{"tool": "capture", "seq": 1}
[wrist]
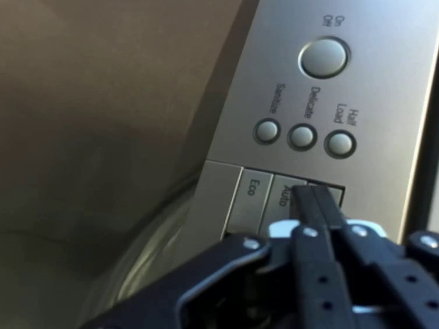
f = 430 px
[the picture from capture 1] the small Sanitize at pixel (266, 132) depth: 20 centimeters
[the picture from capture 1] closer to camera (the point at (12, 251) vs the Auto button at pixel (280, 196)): The Auto button at pixel (280, 196)
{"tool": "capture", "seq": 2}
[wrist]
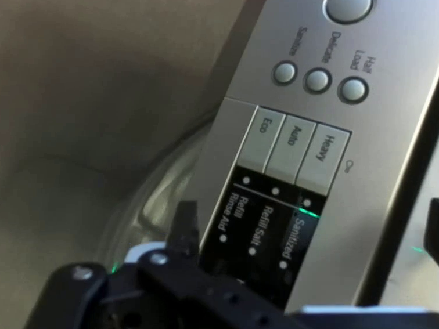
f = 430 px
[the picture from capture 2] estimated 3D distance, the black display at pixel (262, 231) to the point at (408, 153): 7 centimeters
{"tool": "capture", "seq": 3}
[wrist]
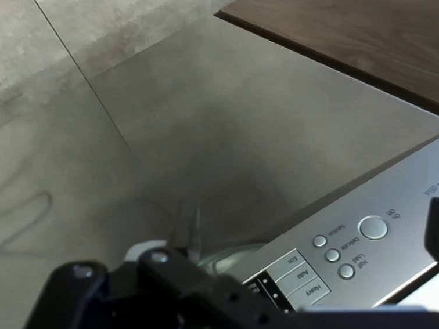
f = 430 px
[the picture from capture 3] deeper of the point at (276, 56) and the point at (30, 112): The point at (30, 112)
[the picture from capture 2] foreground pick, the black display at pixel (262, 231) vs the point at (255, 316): The point at (255, 316)
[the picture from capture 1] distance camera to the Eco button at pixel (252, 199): 19 centimeters
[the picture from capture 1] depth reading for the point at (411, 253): 12 centimeters
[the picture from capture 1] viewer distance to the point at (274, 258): 12 centimeters
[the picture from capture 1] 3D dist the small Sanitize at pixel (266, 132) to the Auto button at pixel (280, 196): 3 centimeters
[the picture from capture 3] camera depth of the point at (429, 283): 29 centimeters
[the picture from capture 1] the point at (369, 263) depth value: 11 centimeters
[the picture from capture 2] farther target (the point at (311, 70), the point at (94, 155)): The point at (94, 155)
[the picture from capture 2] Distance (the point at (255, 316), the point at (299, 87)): 13 centimeters
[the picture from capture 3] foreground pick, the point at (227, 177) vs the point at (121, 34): The point at (227, 177)
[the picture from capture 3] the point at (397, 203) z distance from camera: 34 centimeters
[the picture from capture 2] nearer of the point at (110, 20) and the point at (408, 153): The point at (408, 153)
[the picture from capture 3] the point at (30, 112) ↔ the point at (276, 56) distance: 50 centimeters
